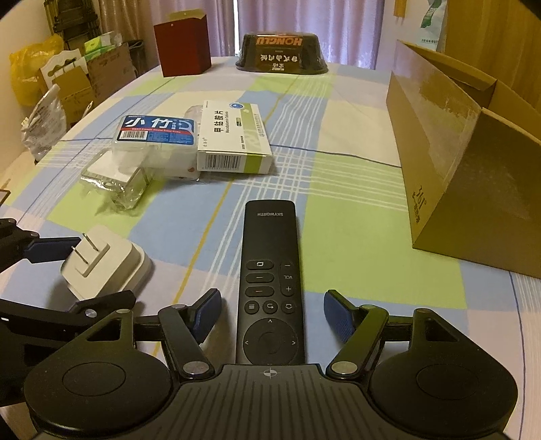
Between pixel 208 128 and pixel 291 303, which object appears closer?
pixel 291 303

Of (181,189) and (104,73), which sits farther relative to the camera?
(104,73)

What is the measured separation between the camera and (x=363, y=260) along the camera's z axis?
0.184 metres

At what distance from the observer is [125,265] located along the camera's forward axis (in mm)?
153

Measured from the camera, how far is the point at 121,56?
905 mm

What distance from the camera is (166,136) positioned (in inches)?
8.25

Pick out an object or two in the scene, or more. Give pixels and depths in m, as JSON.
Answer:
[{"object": "checked tablecloth", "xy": [338, 176], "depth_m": 0.246}, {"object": "black remote", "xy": [270, 281], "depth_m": 0.146}, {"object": "cardboard box", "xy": [466, 169], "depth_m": 0.120}]

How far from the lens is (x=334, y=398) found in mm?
46

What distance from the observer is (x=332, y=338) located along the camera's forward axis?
0.145 m

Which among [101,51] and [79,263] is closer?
[79,263]

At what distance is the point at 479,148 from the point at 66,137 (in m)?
0.595

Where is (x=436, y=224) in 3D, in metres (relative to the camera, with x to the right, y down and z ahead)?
(0.126, -0.008, 0.162)

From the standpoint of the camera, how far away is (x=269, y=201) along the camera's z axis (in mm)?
201

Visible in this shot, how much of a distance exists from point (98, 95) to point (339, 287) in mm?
1272

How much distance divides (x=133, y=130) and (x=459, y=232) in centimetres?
29.5

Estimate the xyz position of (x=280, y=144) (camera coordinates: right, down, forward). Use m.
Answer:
(0.012, -0.104, 0.282)

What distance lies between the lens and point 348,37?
101.8cm

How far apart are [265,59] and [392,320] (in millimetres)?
549
